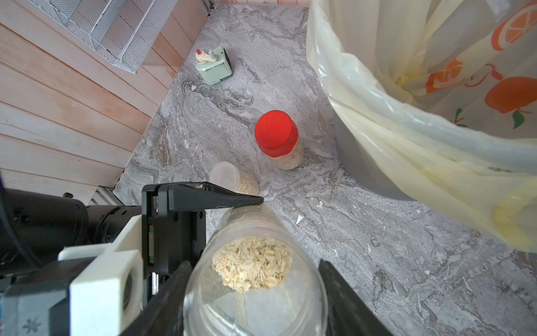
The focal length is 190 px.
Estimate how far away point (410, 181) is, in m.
0.134
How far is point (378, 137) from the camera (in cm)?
13.8
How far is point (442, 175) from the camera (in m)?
0.123
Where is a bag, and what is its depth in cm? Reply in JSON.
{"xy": [401, 57], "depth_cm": 27.5}
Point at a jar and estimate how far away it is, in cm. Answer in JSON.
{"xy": [226, 175], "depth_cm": 33.0}
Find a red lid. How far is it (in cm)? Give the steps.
Location: (277, 131)
Edges: (267, 112), (285, 154)
Apparent span = sqrt((285 - 267)^2 + (154 - 112)^2) = 46 px
Real span ≈ 7.2 cm
Depth = focal length * real span / apparent span = 190 * 7.2 / 46 = 29.7 cm
